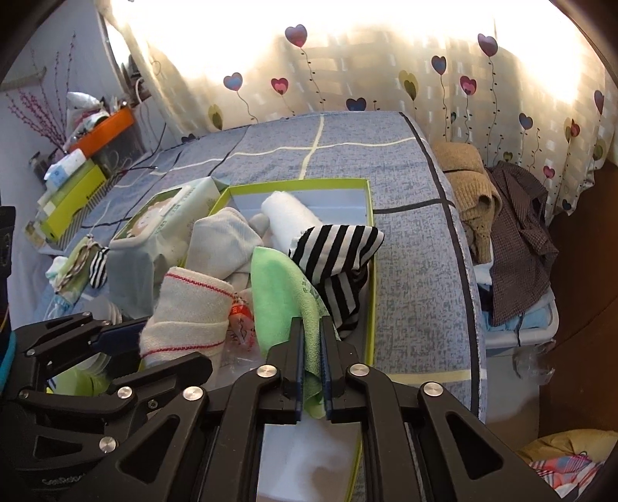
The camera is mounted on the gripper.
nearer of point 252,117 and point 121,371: Point 121,371.
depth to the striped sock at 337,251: 5 in.
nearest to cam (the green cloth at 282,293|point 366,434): Point 366,434.
